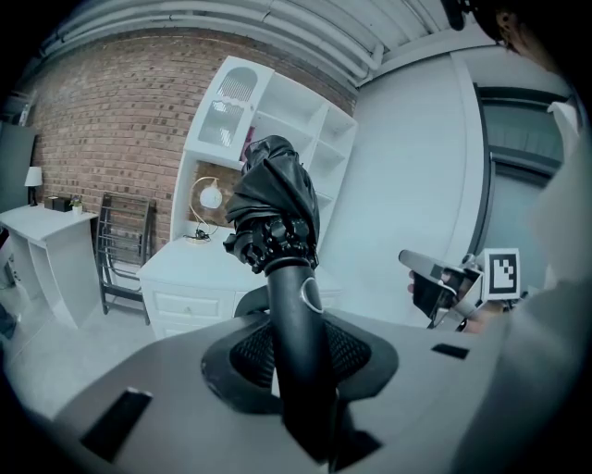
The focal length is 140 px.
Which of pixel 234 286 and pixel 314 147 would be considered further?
pixel 314 147

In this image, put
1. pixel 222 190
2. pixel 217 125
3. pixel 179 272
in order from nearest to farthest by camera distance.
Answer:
pixel 179 272 → pixel 217 125 → pixel 222 190

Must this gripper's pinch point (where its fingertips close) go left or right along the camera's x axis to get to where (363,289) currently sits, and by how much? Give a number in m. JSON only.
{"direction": "right", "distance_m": 0.454}

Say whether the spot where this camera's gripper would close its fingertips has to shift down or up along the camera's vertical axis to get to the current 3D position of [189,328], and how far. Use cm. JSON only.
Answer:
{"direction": "down", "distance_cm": 36.9}

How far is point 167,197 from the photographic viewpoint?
81.9 centimetres

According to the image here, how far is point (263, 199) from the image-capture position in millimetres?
105

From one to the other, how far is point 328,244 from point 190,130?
1297 millimetres

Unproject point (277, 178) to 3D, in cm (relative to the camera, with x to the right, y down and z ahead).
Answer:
(-1.4, -4.8, 10.4)

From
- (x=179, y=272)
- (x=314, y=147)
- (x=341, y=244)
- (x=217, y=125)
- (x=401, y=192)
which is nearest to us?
(x=179, y=272)

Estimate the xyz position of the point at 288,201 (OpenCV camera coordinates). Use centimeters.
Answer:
(-0.5, -2.8, 10.4)

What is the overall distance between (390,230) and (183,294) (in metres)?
1.12

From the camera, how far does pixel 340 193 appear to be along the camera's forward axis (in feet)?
4.03

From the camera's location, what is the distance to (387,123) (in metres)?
0.81

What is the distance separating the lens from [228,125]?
593 millimetres

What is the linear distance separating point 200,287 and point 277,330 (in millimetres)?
543

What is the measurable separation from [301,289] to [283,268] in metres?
0.02

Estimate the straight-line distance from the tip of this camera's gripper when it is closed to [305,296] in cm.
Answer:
2.4

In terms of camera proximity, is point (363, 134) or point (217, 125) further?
point (363, 134)

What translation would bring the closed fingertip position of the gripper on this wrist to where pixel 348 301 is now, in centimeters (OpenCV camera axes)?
(38.5, 41.2, 84.1)

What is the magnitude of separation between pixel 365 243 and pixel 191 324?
1.12 meters

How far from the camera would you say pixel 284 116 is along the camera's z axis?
2.884ft

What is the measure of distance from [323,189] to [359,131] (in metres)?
0.72

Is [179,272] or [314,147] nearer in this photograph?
[179,272]

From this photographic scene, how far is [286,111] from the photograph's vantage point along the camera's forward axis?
34.34 inches

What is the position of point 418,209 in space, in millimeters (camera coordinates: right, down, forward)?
(691, -163, 627)

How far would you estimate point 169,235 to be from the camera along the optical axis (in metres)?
0.90

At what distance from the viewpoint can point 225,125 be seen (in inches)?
23.14
